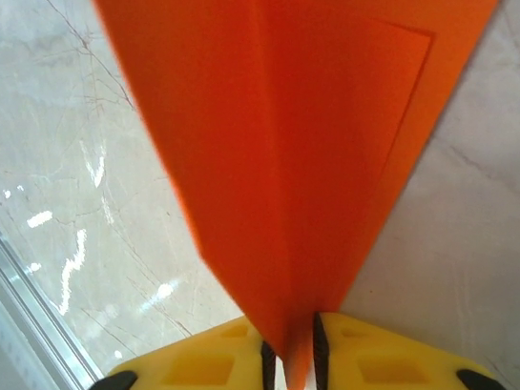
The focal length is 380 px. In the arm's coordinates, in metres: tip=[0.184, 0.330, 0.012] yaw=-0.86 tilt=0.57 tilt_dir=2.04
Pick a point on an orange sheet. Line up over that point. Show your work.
Orange sheet: at (291, 83)
Going straight down, the gripper lands at: (294, 331)
Error right in the picture ≈ 0.003 m
Error up in the picture ≈ 0.060 m
Picture right, in the arm's axes = (cos(yaw), sin(yaw)) = (cos(-0.86), sin(-0.86)) = (0.652, -0.758)
Picture up, in the arm's axes = (-sin(yaw), cos(yaw)) = (0.758, 0.652)
Move = error right · picture right + error up · picture up = 0.003 · (0.652, -0.758) + 0.060 · (0.758, 0.652) = (0.047, 0.037) m
Target = tip + move = (0.184, 0.330) + (0.047, 0.037) = (0.231, 0.367) m
Distance to move = √(0.047² + 0.037²) = 0.060 m
Lined up already (within 0.02 m)? 0.060 ≥ 0.02, so no
